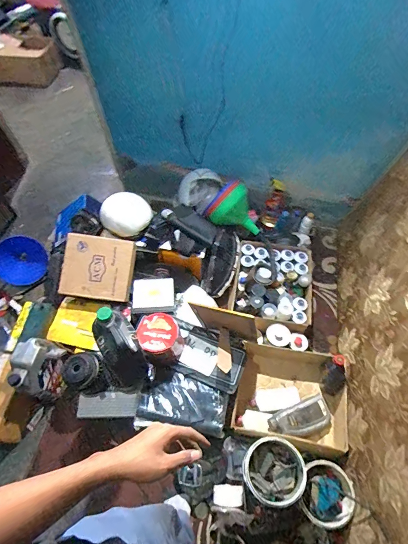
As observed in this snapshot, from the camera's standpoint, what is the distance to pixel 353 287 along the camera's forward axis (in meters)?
1.349

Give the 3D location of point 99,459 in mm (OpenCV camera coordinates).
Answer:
(-144, 257, 443)

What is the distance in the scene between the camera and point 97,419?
1378 mm

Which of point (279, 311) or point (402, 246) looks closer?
point (402, 246)

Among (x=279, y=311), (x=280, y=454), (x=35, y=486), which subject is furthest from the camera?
(x=279, y=311)

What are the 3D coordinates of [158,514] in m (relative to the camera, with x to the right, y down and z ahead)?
(-0.104, 0.550, 0.732)

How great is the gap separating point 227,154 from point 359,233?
719mm

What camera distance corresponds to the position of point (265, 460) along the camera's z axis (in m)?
1.059

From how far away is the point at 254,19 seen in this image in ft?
3.521

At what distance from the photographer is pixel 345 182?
1.536m

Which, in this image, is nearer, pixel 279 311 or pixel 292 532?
pixel 292 532

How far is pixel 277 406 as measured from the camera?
1340 mm

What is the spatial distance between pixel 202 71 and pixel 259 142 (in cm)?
39.5

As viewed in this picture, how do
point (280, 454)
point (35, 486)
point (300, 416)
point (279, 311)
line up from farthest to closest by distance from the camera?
1. point (279, 311)
2. point (300, 416)
3. point (280, 454)
4. point (35, 486)

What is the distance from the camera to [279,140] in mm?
1475

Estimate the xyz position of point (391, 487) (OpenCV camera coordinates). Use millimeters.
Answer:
(532, 611, 910)

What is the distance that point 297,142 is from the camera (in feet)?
4.829

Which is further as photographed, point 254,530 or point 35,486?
point 254,530

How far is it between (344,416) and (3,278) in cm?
163.8

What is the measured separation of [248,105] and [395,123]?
2.012 feet

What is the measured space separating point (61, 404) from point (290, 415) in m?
0.930

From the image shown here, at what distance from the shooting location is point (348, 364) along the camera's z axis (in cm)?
124.9

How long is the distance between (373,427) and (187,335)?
0.717 metres
